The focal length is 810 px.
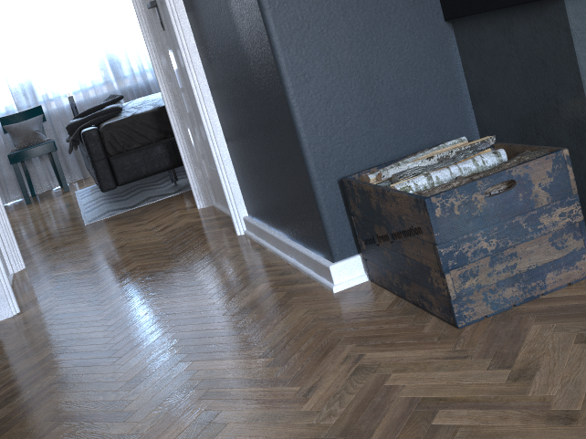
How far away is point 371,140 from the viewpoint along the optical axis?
2434 mm

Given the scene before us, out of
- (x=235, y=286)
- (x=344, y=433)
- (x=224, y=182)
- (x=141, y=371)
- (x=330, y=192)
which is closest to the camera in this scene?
(x=344, y=433)

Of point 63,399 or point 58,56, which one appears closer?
point 63,399

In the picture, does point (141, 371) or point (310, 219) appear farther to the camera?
point (310, 219)

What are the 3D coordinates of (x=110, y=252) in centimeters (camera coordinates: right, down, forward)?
(-90, 16, 396)

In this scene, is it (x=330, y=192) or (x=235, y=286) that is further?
(x=235, y=286)

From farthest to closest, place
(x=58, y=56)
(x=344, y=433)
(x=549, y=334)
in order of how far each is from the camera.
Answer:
(x=58, y=56) → (x=549, y=334) → (x=344, y=433)

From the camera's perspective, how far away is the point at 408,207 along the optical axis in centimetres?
197

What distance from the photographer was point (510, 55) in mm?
2224

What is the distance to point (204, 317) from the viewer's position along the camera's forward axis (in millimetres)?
2558

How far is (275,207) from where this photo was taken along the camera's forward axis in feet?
9.70

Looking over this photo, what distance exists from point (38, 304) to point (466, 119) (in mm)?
1913

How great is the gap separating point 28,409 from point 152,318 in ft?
1.91

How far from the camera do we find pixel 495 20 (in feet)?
7.34

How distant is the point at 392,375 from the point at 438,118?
3.20 ft

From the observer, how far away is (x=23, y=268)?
4.19 m

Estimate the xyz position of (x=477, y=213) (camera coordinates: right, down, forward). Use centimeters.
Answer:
(43, -2, 190)

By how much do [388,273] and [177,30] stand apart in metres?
1.60

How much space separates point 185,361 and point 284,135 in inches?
30.0

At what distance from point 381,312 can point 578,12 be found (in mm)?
890

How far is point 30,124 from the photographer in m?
7.24

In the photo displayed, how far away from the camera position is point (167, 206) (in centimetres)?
479

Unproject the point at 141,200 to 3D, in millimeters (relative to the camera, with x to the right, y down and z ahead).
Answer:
(-999, -127, 5303)
